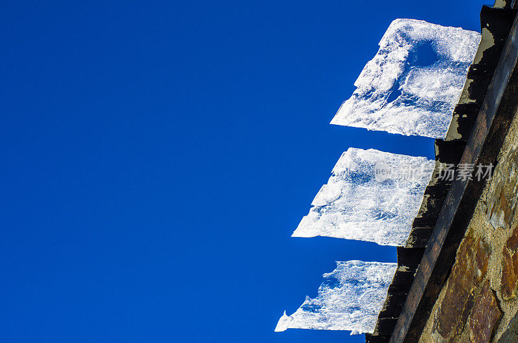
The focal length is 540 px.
The estimated width of the icy snow sheet at <411, 79> is 0.36 m.
Along its longest axis, the brown stone at <462, 287> measures 0.28 m.
The distance from the camera to the icy snow sheet at <411, 79> is 1.80 m.
A straight line from the brown stone at <462, 287> to the icy snow sheet at <411, 79> would be 0.70 m long.
The estimated depth of the brown stone at <462, 287> from the camera is 1.46 m.
